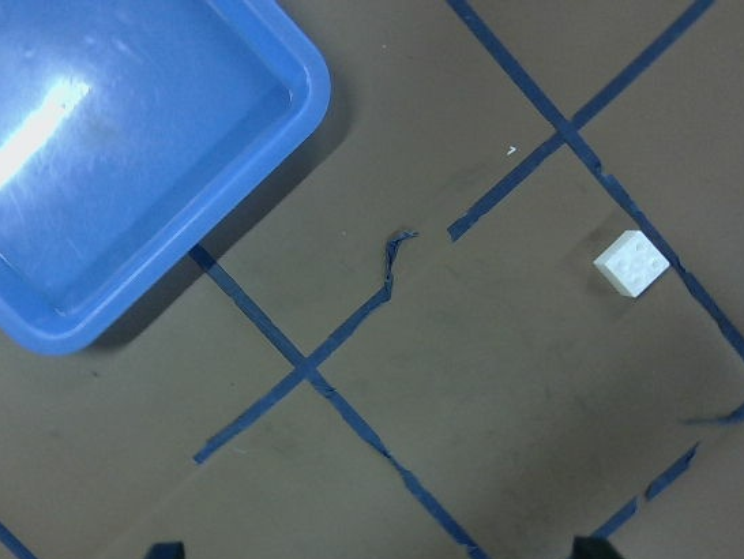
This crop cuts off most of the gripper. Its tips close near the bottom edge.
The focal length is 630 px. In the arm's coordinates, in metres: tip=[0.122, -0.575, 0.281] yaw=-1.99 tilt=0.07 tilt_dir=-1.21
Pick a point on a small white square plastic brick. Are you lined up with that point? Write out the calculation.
Small white square plastic brick: at (632, 262)
Going straight down, the gripper lands at: (327, 384)
Gap right in the image ≈ 0.203 m
Gap up in the image ≈ 0.080 m
Image right, in the arm's axes = (cos(yaw), sin(yaw)) = (cos(-1.99), sin(-1.99)) = (-0.407, -0.913)
Image up, in the arm's axes = (-sin(yaw), cos(yaw)) = (0.913, -0.407)
Move = gap right · image right + gap up · image up = 0.203 · (-0.407, -0.913) + 0.080 · (0.913, -0.407) = (-0.010, -0.218) m
Target = tip + move = (0.122, -0.575) + (-0.010, -0.218) = (0.112, -0.793) m
Distance to move = √((-0.010)² + (-0.218)²) = 0.218 m
Lined up (within 0.02 m)? 0.218 ≥ 0.02, so no
